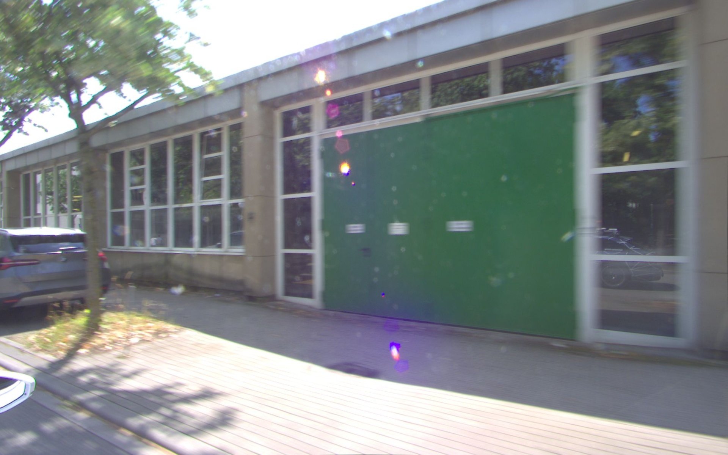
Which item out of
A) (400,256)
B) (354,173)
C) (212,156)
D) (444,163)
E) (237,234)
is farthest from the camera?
(212,156)

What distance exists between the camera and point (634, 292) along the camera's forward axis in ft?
16.5

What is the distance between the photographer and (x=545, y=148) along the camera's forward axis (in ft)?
18.0

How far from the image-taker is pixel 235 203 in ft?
29.7

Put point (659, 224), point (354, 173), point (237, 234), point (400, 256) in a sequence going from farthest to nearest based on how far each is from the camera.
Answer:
1. point (237, 234)
2. point (354, 173)
3. point (400, 256)
4. point (659, 224)

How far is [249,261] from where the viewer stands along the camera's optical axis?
8.04 metres

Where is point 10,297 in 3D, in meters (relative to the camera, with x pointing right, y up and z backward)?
(-5.90, -1.00, -6.20)

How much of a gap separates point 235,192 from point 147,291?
3570mm

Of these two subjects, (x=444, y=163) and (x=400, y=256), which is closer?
(x=444, y=163)

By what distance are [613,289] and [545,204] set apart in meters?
1.47

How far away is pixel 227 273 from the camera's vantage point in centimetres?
897

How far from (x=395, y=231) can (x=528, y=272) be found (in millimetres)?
2317

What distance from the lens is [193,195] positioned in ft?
32.9

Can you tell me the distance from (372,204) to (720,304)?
4929 millimetres

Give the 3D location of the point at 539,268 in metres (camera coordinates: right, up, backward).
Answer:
(2.59, -0.48, -5.51)

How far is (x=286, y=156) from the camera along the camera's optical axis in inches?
344

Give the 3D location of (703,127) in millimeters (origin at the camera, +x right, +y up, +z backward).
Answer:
(3949, 1202, -4340)

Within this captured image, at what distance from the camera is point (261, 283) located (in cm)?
787

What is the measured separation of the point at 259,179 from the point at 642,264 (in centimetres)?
684

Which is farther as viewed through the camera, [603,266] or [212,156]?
[212,156]

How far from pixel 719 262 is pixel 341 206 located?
218 inches

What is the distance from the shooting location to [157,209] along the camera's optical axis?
1102cm

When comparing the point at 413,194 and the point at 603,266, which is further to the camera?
the point at 413,194
